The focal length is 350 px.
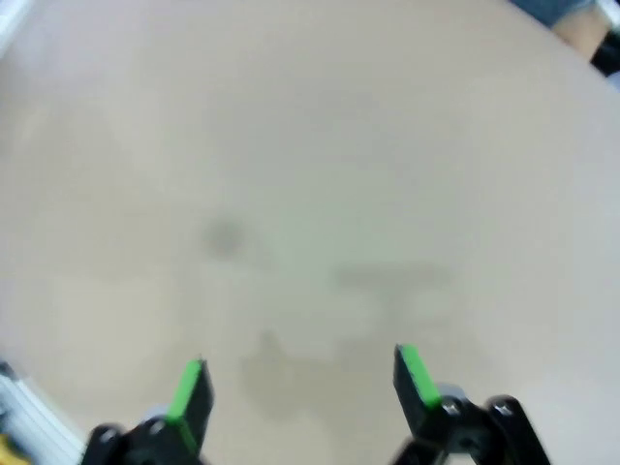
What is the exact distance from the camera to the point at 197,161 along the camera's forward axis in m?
0.267

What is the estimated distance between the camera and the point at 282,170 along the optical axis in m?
0.249

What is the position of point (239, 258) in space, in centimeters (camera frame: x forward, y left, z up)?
(25.7, 4.8, -1.1)

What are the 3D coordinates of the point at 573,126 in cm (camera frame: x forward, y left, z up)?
(19.7, -19.7, 8.6)

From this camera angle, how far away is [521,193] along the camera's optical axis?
0.680 ft

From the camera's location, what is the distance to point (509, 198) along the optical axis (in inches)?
8.25

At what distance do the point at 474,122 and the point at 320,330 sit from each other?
18.1cm

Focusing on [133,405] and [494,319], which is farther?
[133,405]

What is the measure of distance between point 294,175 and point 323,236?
4.8 centimetres

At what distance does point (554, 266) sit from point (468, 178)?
0.285 feet

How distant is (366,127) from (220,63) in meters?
0.136

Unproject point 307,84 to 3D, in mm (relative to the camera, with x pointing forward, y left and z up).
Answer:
(246, -2, 118)

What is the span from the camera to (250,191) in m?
0.255

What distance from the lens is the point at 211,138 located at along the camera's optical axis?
264mm

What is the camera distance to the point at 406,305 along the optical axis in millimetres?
226

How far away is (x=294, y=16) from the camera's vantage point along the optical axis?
0.820 ft

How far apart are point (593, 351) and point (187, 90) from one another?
38.3 cm

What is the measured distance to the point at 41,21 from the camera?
341mm

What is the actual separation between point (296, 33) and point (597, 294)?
0.992ft

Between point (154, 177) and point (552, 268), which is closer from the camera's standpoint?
point (552, 268)

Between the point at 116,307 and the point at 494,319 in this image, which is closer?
the point at 494,319
